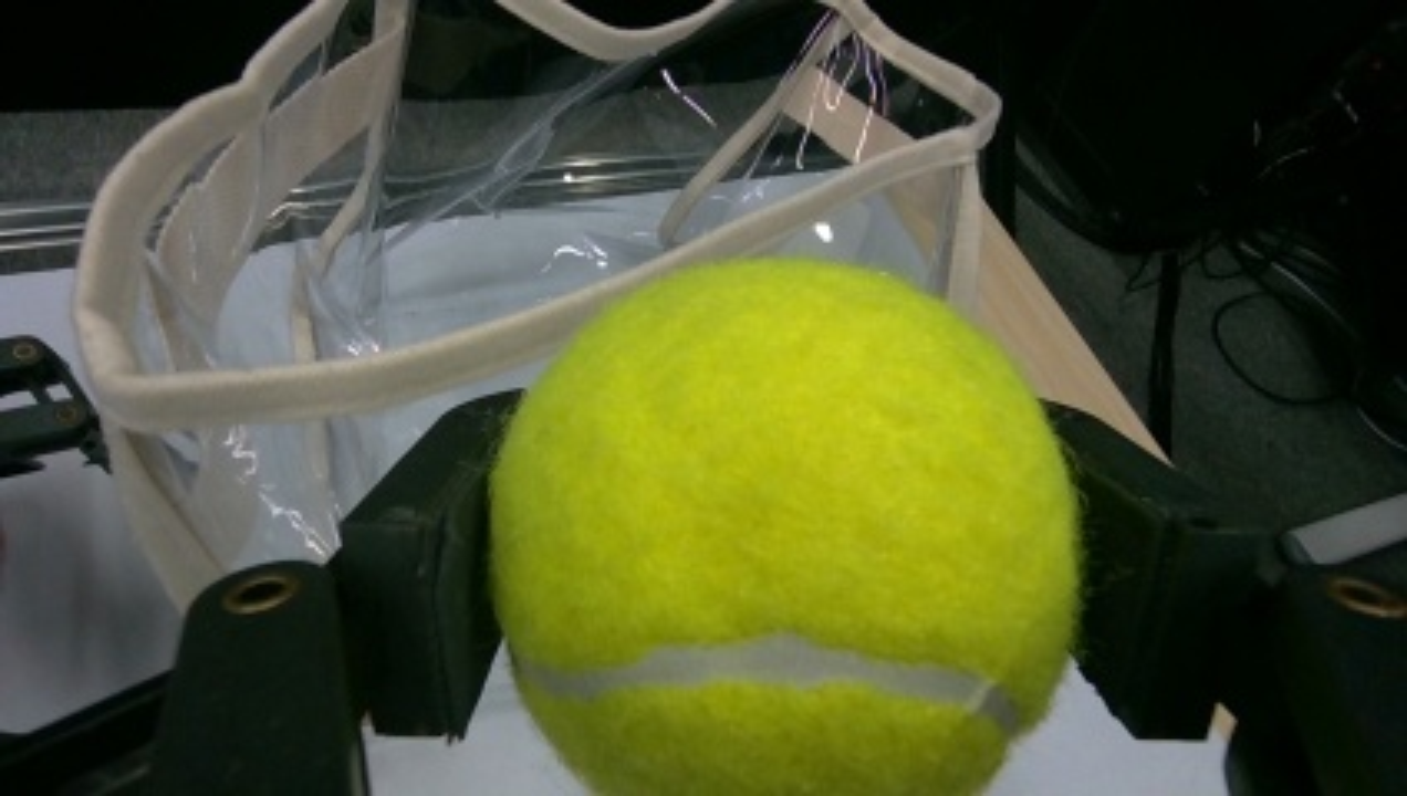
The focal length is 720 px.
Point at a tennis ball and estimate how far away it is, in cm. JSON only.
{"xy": [784, 492], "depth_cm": 6.2}
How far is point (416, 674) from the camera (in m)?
0.069
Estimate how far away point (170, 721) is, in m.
0.051
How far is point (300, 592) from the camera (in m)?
0.064
